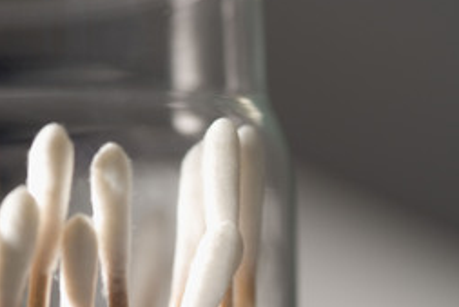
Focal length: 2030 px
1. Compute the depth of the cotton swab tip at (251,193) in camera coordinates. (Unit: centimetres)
18.6 cm or so.
